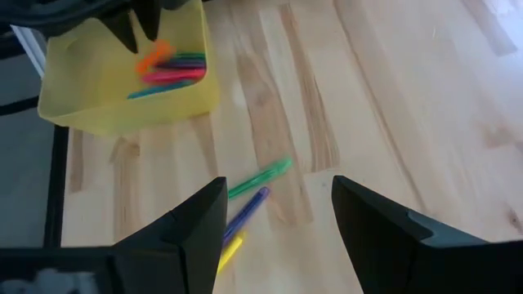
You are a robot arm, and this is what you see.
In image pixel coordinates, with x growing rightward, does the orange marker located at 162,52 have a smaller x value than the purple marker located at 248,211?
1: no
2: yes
2
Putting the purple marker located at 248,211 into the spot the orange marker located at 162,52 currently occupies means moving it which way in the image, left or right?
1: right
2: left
2
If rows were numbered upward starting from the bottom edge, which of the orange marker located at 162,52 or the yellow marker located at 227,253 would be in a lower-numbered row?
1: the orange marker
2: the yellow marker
2
